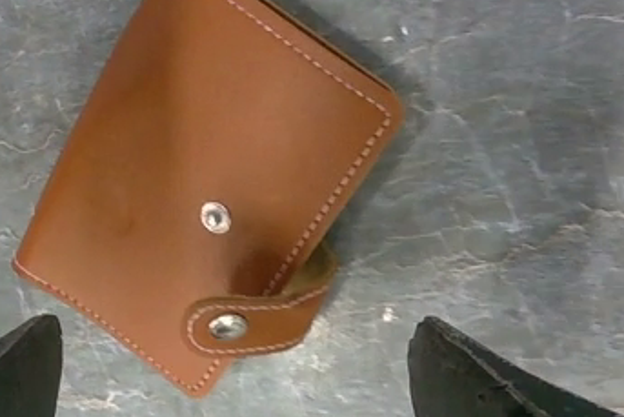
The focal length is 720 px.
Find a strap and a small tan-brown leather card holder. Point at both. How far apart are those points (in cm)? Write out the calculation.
Strap: at (279, 317), depth ≈ 18.7 cm
Small tan-brown leather card holder: at (228, 132), depth ≈ 18.3 cm
Offset across the image ≈ 5.0 cm
Depth offset = 18.7 − 18.3 = 0.4 cm
Straight-line distance = √(offset across the image² + depth offset²) = √(5.0² + 0.4²) = 5.0 cm
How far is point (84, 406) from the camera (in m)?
0.25
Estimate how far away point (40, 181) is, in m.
0.23
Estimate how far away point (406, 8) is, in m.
0.18
